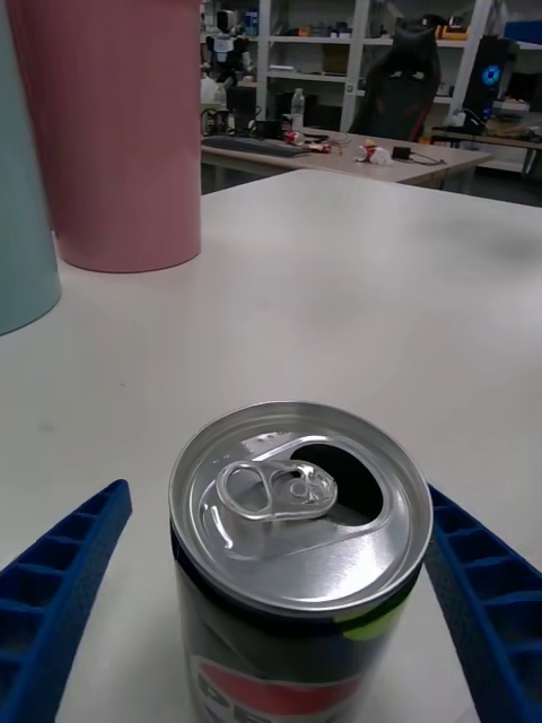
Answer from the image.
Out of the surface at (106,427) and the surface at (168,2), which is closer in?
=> The surface at (106,427)
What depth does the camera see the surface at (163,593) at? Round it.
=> 0.17 m
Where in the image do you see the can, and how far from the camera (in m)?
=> (299,531), 0.08 m
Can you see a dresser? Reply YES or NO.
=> NO
